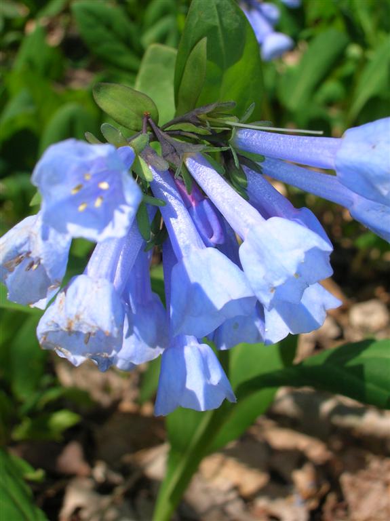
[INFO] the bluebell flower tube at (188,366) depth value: 133mm
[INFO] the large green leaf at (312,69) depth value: 310mm
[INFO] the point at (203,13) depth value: 156mm
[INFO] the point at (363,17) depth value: 312mm
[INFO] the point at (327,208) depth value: 314mm
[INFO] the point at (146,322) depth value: 135mm
